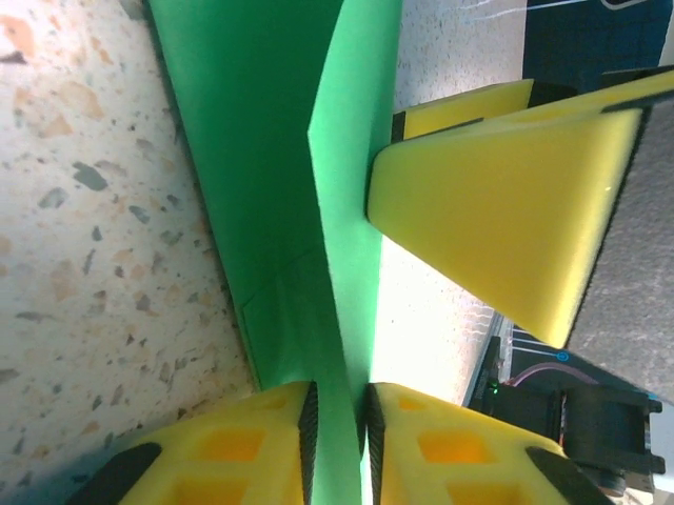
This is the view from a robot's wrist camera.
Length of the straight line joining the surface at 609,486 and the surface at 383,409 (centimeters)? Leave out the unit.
38.0
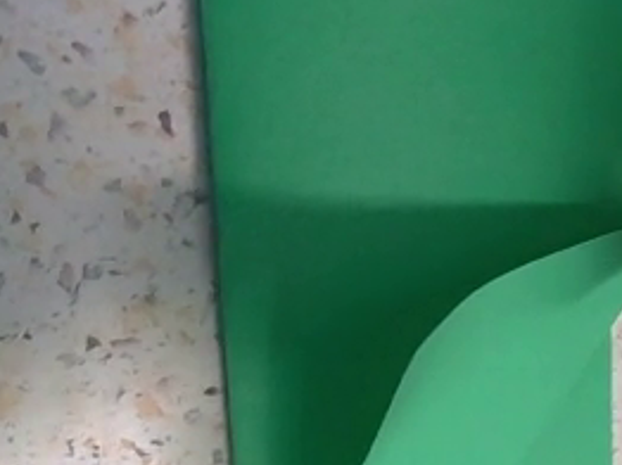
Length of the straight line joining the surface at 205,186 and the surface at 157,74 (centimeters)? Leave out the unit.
1.7
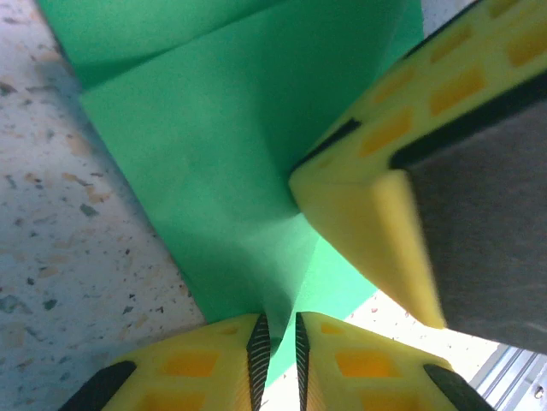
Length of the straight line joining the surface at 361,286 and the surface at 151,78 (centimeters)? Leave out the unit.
8.8
